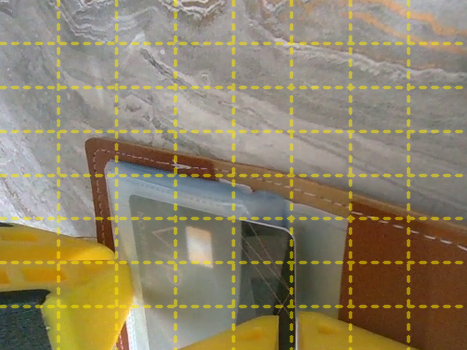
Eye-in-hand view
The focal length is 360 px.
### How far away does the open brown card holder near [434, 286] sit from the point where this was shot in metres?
0.074

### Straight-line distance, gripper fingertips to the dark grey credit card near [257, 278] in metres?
0.016

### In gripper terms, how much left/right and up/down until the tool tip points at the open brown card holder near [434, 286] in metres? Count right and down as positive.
+0.029, -0.023

